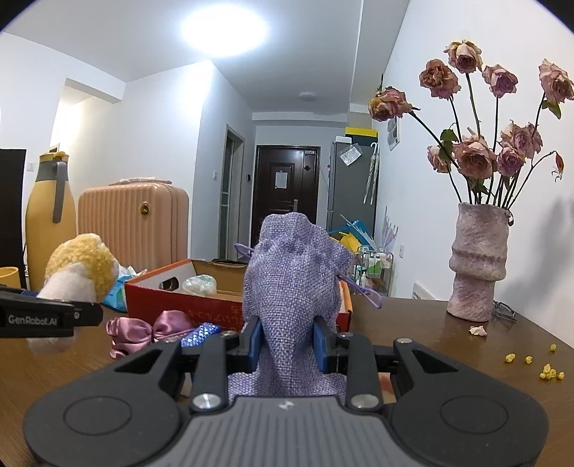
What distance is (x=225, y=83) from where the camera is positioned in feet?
10.595

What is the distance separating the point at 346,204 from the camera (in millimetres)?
3030

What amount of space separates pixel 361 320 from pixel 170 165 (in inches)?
114.22

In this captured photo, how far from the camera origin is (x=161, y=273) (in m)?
0.446

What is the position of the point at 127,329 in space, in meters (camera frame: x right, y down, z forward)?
(-0.188, 0.108, 0.261)

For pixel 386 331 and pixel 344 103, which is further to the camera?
pixel 344 103

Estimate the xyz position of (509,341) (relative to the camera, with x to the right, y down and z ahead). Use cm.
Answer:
(40.6, 18.4, 33.2)

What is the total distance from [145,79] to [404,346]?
3944 millimetres

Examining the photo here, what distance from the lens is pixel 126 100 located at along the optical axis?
2.844m

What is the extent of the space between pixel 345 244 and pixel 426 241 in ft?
4.521

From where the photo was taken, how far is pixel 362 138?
3.035 metres

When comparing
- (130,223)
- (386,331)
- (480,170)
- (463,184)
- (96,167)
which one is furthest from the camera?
(96,167)

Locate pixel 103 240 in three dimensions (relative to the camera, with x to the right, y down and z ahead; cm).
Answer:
(-45.6, 0.6, 55.5)

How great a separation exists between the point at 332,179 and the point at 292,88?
1.623 m

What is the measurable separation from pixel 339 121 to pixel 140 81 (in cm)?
324.5

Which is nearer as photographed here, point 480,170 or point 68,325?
point 68,325

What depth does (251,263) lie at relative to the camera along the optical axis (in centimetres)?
17.1

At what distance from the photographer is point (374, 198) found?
2967 millimetres

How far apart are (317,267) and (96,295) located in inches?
7.05

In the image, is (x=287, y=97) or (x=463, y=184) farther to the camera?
(x=287, y=97)

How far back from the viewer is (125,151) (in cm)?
286.3

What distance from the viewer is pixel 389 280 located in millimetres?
2002

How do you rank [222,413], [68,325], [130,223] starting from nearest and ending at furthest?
[222,413], [68,325], [130,223]
